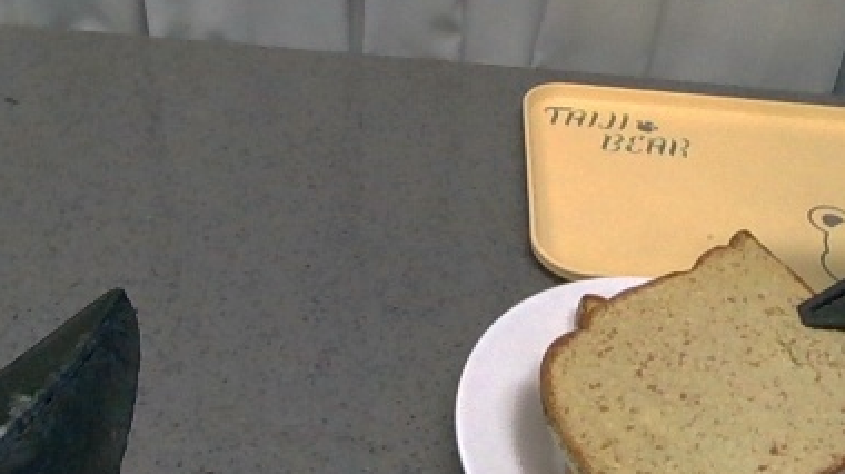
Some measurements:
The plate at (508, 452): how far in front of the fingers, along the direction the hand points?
0.195 meters
